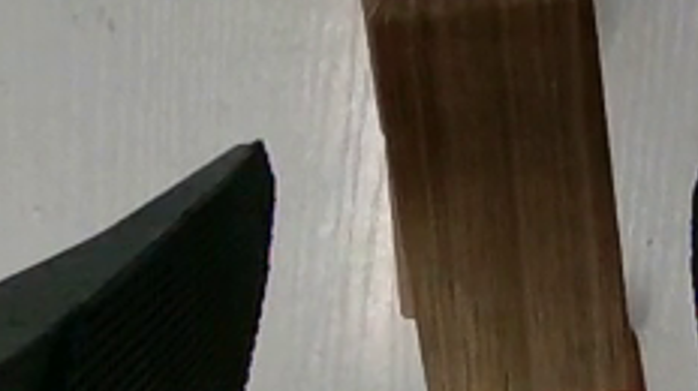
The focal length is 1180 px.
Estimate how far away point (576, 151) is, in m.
0.16
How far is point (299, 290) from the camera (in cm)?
28.0
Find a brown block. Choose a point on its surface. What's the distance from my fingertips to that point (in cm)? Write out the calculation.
Where the fingertips would meet: pixel (475, 175), depth ≈ 14.9 cm
Brown block: pixel (488, 64), depth ≈ 15.6 cm
Ahead = object depth - fingertip depth = 15.6 - 14.9 = 0.7 cm
Right of the fingertips ≈ 0.2 cm
Down from the fingertips ≈ -1.4 cm
Straight-line distance = √(ahead² + right² + down²) = √(0.7² + 0.2² + (-1.4)²) = 1.6 cm
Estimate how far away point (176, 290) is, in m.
0.11
